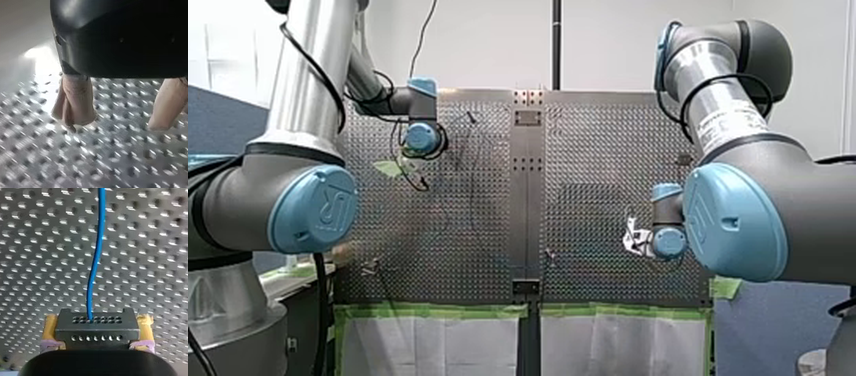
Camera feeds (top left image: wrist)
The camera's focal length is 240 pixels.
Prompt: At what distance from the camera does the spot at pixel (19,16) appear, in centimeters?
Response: 40.0

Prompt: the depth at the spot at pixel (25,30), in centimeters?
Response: 36.5

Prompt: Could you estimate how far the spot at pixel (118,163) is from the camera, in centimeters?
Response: 18.7

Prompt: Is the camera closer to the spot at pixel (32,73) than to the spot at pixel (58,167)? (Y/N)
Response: N

